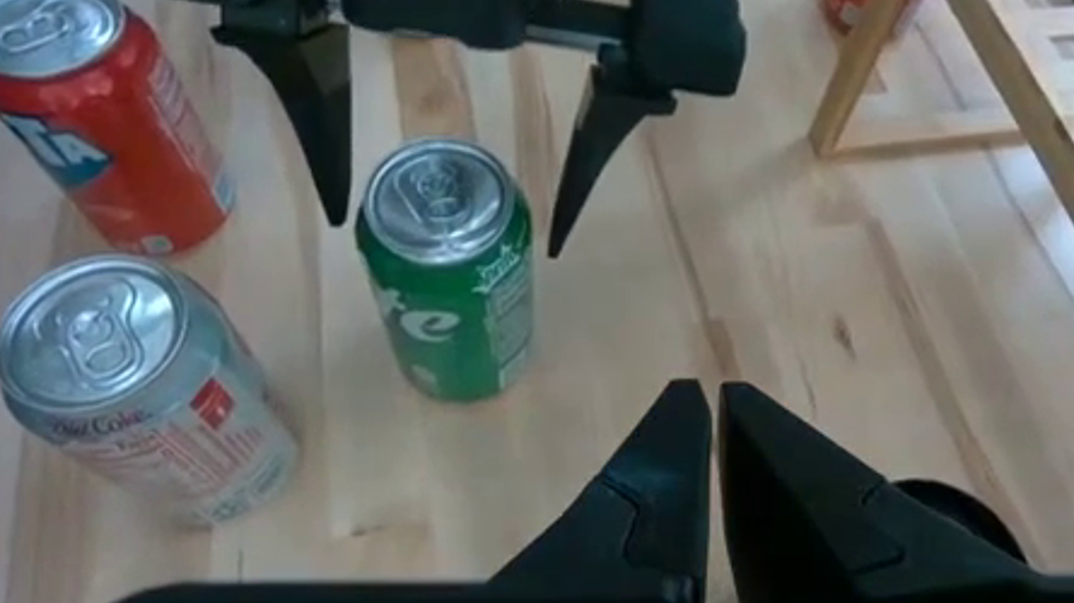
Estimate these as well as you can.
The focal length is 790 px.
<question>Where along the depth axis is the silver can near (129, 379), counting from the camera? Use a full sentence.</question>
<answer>Relative to the camera, the silver can near (129, 379) sits at a depth of 0.238 meters.</answer>
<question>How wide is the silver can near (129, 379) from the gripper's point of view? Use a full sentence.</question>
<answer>To fit around the silver can near (129, 379), the fingers should spread 0.067 meters.</answer>
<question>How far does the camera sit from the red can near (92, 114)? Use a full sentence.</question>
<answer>From where the picture was taken, the red can near (92, 114) is about 0.304 meters away.</answer>
